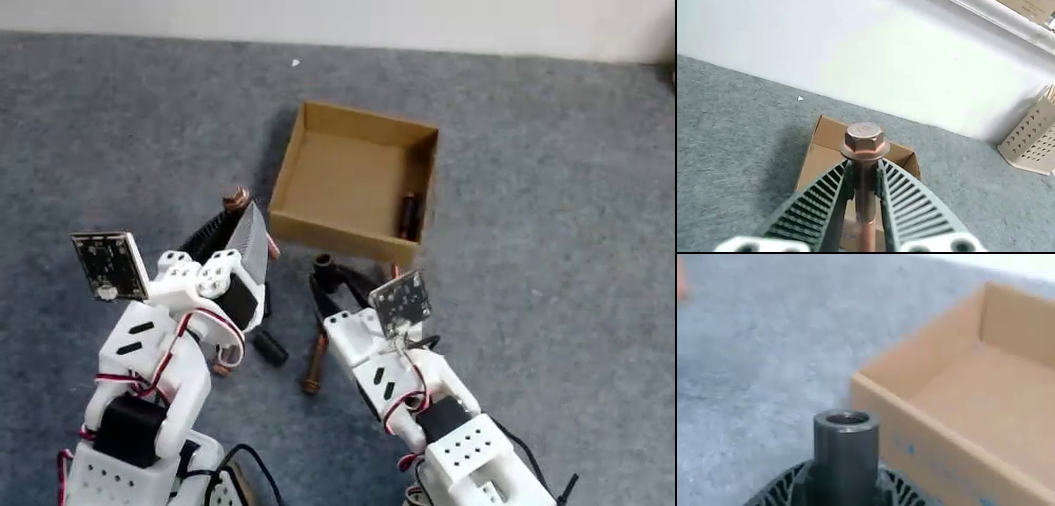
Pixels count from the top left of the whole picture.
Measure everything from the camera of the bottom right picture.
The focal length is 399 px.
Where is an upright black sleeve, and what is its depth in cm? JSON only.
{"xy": [845, 465], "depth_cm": 10.5}
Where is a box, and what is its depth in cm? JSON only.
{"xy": [929, 429], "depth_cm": 19.2}
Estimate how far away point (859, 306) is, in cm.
38.8
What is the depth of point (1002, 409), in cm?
26.8
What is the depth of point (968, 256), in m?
0.450
